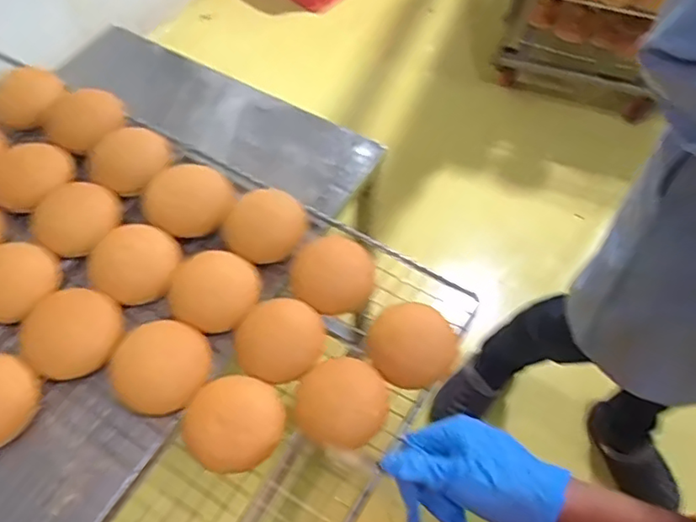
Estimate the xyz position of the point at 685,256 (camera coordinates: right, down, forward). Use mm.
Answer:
(382, -5, 675)

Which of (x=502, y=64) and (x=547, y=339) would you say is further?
(x=502, y=64)

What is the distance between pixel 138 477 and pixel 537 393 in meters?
1.18

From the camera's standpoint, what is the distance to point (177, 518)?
0.55m

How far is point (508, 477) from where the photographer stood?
1.321 feet

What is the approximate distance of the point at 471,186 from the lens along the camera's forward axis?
6.466ft

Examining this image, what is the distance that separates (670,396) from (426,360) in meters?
0.45

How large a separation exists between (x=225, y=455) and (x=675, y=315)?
56.2 centimetres

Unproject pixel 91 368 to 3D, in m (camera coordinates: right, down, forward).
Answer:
(-0.271, 0.113, 0.625)

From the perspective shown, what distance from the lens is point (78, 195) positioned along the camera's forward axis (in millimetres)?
714

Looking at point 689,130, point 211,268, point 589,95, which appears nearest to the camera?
point 689,130

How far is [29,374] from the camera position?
0.60 metres

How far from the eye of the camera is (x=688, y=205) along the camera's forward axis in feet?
2.07

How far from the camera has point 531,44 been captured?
1945 millimetres

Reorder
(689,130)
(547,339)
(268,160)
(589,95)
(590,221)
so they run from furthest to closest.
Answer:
(589,95)
(590,221)
(547,339)
(268,160)
(689,130)

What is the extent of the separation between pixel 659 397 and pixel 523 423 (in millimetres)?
697

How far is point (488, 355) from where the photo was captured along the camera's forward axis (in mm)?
1244

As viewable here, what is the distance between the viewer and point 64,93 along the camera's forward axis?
786 mm

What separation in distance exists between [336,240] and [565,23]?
1.47 meters

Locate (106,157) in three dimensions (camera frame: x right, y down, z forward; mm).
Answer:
(-318, -136, 780)

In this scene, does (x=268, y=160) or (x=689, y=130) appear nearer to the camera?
(x=689, y=130)

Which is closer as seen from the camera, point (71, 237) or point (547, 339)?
point (71, 237)

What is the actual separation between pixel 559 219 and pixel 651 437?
0.77 metres
